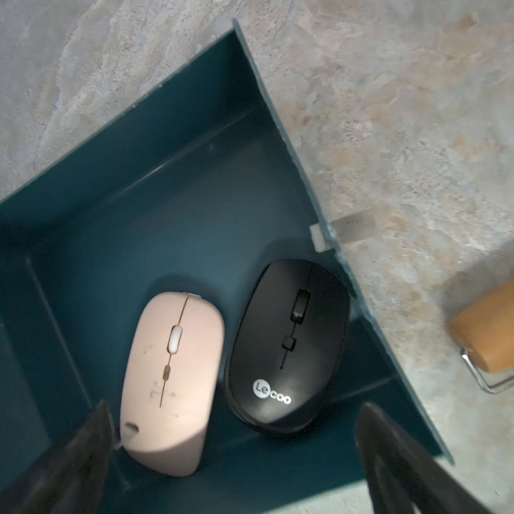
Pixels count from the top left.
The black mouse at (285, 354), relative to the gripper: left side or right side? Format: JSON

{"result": "right"}

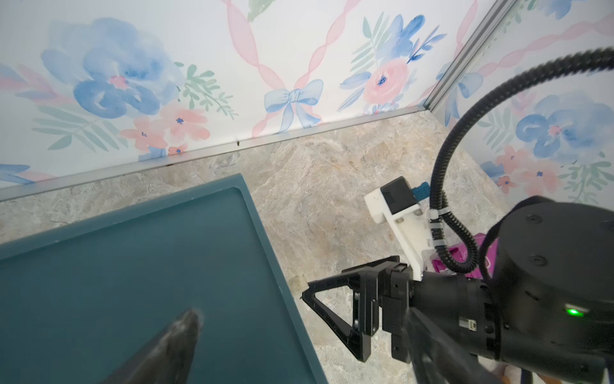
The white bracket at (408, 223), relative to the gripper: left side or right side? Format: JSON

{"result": "right"}

